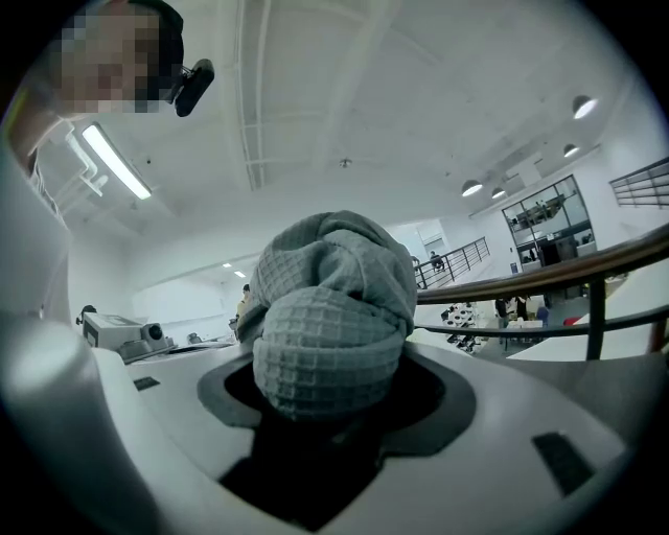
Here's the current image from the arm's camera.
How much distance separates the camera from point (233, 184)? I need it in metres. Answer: 2.357 metres.
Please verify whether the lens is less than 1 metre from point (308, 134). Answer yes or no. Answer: No.
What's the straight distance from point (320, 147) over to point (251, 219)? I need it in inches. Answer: 68.9 inches.
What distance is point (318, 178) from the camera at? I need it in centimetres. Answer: 292.9 centimetres.
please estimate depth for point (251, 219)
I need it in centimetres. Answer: 251.9 centimetres.
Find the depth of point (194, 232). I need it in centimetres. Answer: 218.8 centimetres.
